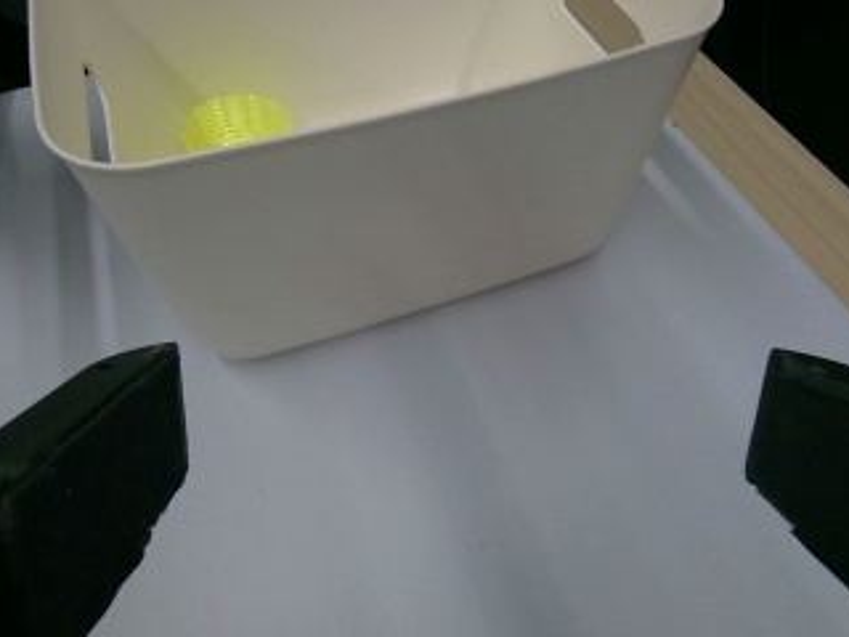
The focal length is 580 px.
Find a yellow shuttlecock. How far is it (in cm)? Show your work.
Pixel: (242, 118)
Edge pixels: (187, 127), (284, 111)
Apparent size = sqrt((284 - 187)**2 + (127 - 111)**2) = 98 px
Real size ~ 5.6 cm
Distance from the camera = focal length * real size / apparent size = 580 * 5.6 / 98 = 33.1 cm
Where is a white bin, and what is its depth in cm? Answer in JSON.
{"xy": [444, 181], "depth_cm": 22.8}
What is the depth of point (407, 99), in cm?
40.6
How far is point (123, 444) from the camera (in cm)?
7.2
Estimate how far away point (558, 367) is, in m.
0.303
